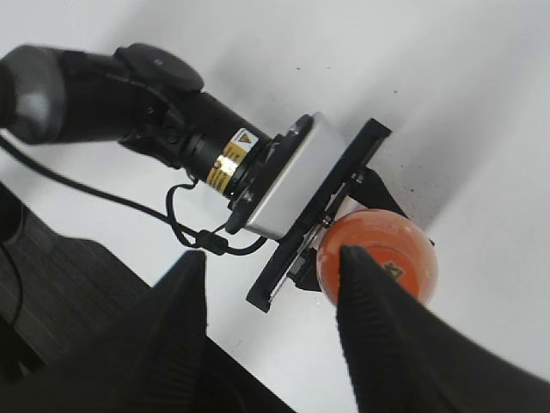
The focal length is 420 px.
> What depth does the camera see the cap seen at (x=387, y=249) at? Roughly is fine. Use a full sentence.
The cap seen at (x=387, y=249) sits 6 inches from the camera.
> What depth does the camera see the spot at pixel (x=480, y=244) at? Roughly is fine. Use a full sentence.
The spot at pixel (x=480, y=244) sits 15 inches from the camera.
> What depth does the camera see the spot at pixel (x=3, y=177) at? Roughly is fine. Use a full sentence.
The spot at pixel (x=3, y=177) sits 19 inches from the camera.
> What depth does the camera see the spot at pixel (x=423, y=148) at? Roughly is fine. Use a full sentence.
The spot at pixel (x=423, y=148) sits 15 inches from the camera.
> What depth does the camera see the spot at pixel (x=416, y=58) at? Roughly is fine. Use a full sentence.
The spot at pixel (x=416, y=58) sits 15 inches from the camera.
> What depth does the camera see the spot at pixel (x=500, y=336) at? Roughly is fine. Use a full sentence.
The spot at pixel (x=500, y=336) sits 14 inches from the camera.
